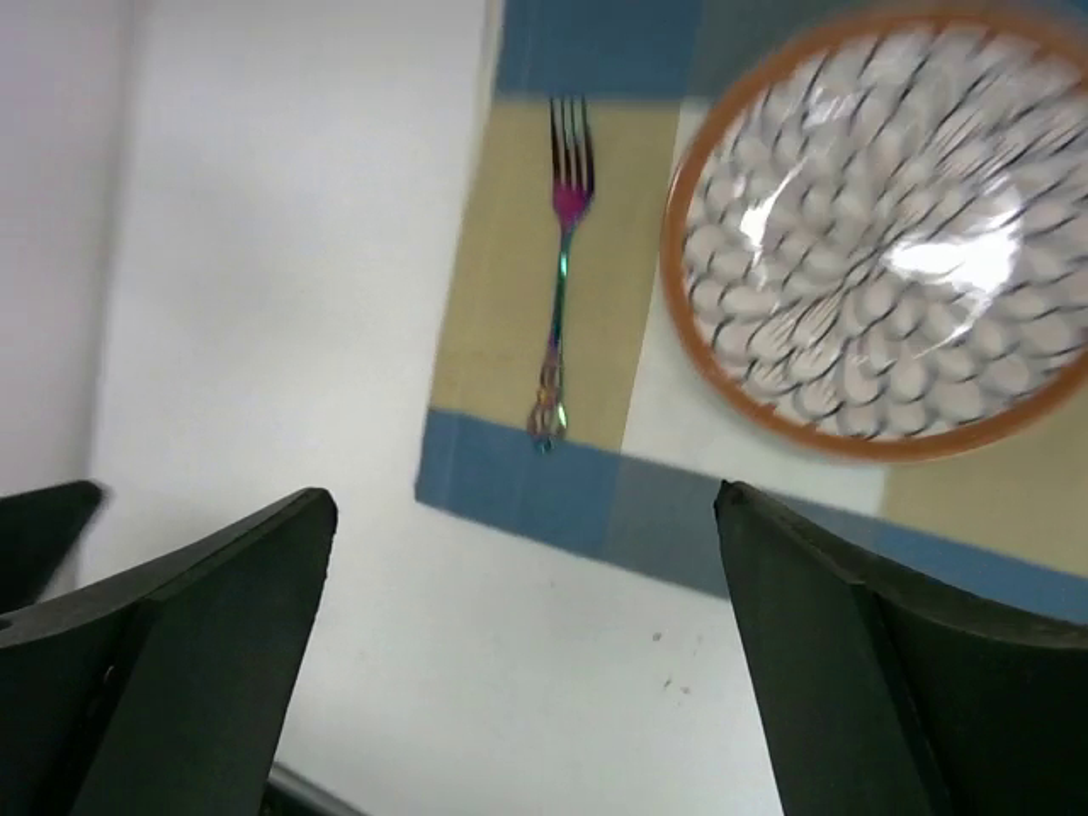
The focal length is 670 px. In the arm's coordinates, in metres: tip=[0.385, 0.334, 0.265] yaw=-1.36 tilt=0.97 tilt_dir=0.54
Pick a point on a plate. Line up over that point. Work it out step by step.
Plate: pixel (874, 238)
Spot straight below the gripper: (721, 454)
Offset right in the image ≈ 0.078 m
Offset up in the image ≈ 0.105 m
Image right, in the arm's axes = (cos(yaw), sin(yaw)) = (cos(-1.36), sin(-1.36)) = (0.209, -0.978)
Image up, in the arm's axes = (-sin(yaw), cos(yaw)) = (0.978, 0.209)
Move = offset right * image right + offset up * image up = 0.078 * (0.209, -0.978) + 0.105 * (0.978, 0.209) = (0.119, -0.054) m
New position = tip + move = (0.385, 0.334) + (0.119, -0.054) = (0.504, 0.280) m
Distance to move = sqrt(0.119^2 + (-0.054)^2) = 0.131 m
Already lined up (within 0.02 m)? 0.131 >= 0.02, so no
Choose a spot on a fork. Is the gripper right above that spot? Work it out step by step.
Fork: pixel (572, 145)
Spot straight below the gripper: (721, 454)
Offset right in the image ≈ -0.080 m
Offset up in the image ≈ 0.180 m
Image right, in the arm's axes = (cos(yaw), sin(yaw)) = (cos(-1.36), sin(-1.36)) = (0.209, -0.978)
Image up, in the arm's axes = (-sin(yaw), cos(yaw)) = (0.978, 0.209)
Move = offset right * image right + offset up * image up = -0.080 * (0.209, -0.978) + 0.180 * (0.978, 0.209) = (0.159, 0.116) m
New position = tip + move = (0.385, 0.334) + (0.159, 0.116) = (0.544, 0.450) m
Distance to move = sqrt(0.159^2 + 0.116^2) = 0.197 m
Lined up (within 0.02 m)? 0.197 >= 0.02, so no
